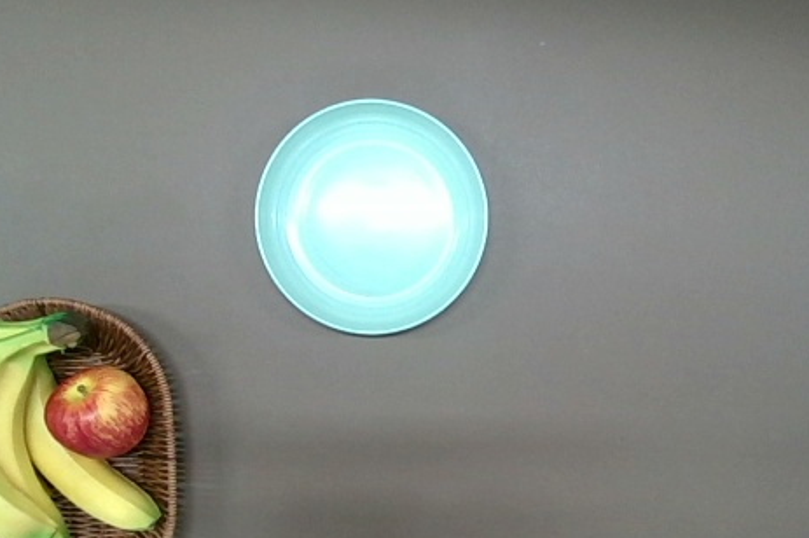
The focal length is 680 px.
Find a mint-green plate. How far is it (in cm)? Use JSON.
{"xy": [369, 200], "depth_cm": 58.6}
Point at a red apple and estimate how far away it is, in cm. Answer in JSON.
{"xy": [98, 413], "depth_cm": 53.2}
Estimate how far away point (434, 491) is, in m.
0.609
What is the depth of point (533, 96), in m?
0.591
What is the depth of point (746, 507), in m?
0.611
